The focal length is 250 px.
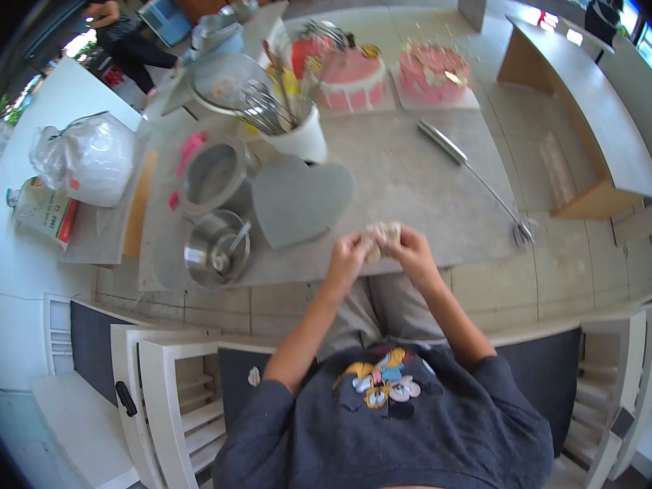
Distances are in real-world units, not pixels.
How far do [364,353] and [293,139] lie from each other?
400mm

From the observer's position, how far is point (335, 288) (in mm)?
354

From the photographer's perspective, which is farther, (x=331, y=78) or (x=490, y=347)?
(x=331, y=78)

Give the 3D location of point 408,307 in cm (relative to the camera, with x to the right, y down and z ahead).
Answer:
(15.9, 12.1, 45.5)

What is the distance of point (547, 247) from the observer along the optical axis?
29.86 inches

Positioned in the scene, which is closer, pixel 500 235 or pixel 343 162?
pixel 500 235

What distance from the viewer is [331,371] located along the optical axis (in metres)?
0.36

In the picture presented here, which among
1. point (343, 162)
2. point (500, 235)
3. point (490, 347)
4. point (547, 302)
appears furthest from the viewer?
point (547, 302)

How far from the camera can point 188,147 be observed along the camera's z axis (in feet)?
1.92

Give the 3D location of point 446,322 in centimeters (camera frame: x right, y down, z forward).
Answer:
(18.3, 11.8, 33.8)

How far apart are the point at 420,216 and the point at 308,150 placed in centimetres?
24.7

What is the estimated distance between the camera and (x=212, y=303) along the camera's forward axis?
3.446 feet

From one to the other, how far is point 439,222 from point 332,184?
8.55 inches

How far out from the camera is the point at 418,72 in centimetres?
44.6

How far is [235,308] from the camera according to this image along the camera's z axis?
40.25 inches

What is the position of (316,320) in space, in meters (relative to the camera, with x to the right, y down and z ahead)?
(-0.015, 0.114, 0.362)

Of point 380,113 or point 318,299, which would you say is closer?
point 318,299

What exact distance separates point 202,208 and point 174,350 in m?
0.35

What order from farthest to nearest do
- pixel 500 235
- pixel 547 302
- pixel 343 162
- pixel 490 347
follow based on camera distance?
pixel 547 302 → pixel 343 162 → pixel 500 235 → pixel 490 347

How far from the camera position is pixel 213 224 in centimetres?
46.5

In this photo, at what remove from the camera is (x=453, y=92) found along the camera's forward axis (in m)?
0.45

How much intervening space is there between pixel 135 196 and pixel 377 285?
2.786 feet

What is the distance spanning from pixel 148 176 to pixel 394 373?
91.1 centimetres
